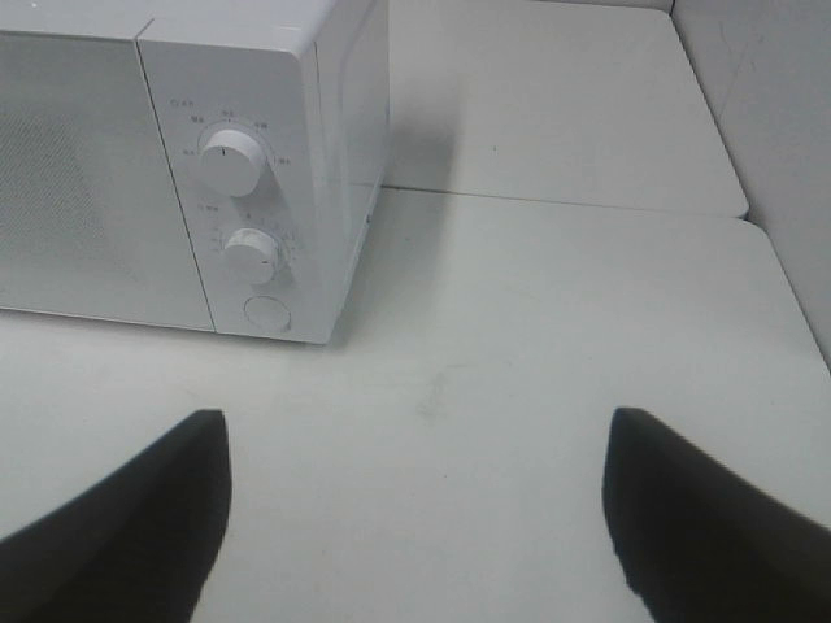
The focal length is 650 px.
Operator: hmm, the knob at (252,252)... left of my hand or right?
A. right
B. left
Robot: B.
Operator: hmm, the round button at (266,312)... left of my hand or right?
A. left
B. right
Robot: A.
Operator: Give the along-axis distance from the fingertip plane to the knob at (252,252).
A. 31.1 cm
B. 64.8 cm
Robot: A.
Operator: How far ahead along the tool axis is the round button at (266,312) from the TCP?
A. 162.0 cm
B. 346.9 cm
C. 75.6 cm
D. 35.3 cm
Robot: D.
